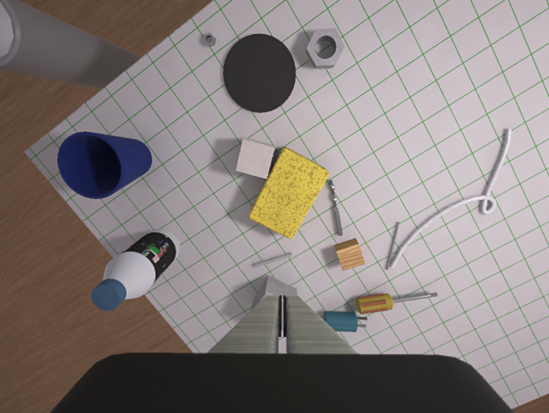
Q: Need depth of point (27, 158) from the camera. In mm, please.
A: 1324mm
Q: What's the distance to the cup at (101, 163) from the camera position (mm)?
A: 381mm
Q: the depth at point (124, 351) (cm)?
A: 156.4cm
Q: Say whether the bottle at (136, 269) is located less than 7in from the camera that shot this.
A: nope
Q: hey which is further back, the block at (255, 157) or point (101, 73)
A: point (101, 73)
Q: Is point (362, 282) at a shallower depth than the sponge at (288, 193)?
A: nope
